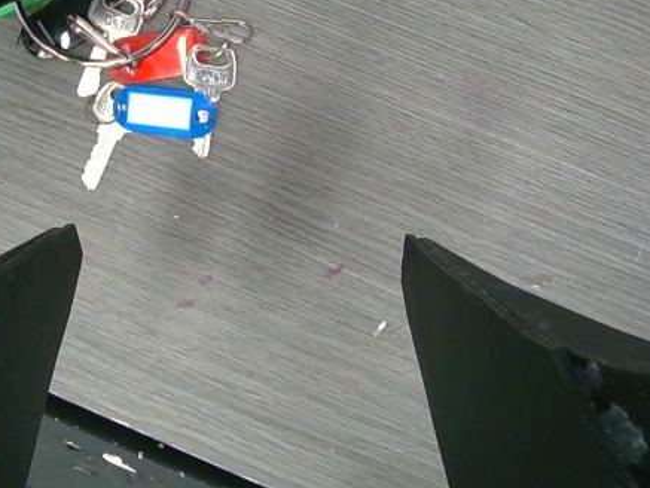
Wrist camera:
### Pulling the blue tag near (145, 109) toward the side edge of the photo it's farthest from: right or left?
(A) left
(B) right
(B) right

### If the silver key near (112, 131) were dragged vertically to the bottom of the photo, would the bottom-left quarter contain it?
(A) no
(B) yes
(B) yes

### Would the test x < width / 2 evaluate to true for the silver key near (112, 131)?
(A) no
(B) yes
(B) yes

